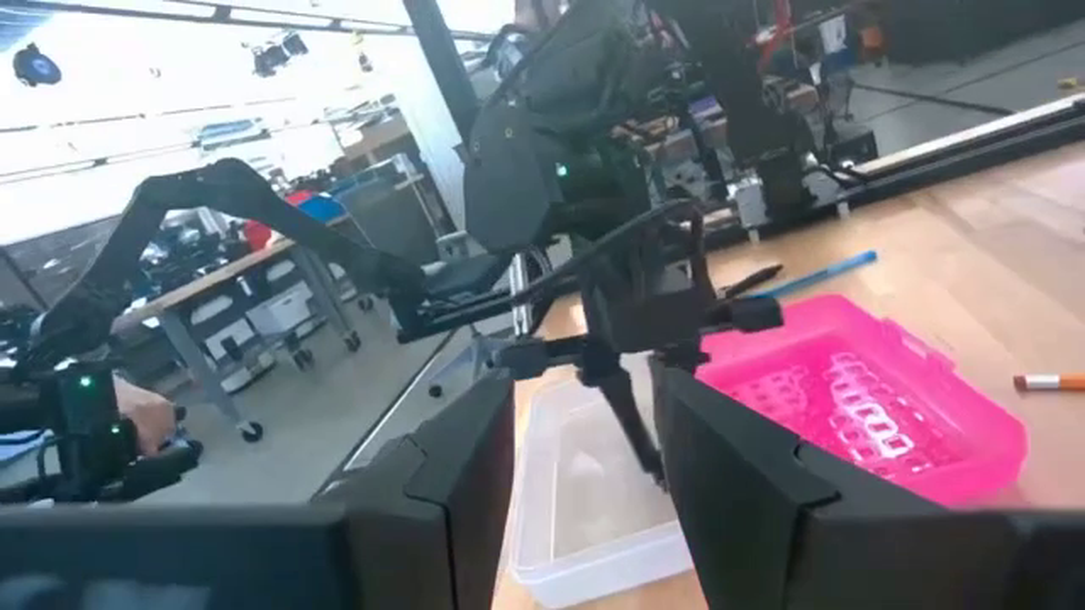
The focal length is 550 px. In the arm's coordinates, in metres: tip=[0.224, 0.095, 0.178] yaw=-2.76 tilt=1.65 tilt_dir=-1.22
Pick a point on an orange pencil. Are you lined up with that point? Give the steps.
Orange pencil: pixel (1026, 382)
Spot straight below the gripper: below the picture
Error right in the picture ≈ 0.217 m
Error up in the picture ≈ 0.195 m
Picture right, in the arm's axes = (cos(yaw), sin(yaw)) = (cos(-2.76), sin(-2.76)) = (-0.928, -0.372)
Picture up, in the arm's axes = (-sin(yaw), cos(yaw)) = (0.372, -0.928)
Move = error right × picture right + error up × picture up = 0.217 × (-0.928, -0.372) + 0.195 × (0.372, -0.928) = (-0.129, -0.262) m
Target = tip + move = (0.224, 0.095) + (-0.129, -0.262) = (0.095, -0.167) m
Length of the move = √((-0.129)² + (-0.262)²) = 0.292 m
Lined up (within 0.02 m)? 0.292 ≥ 0.02, so no
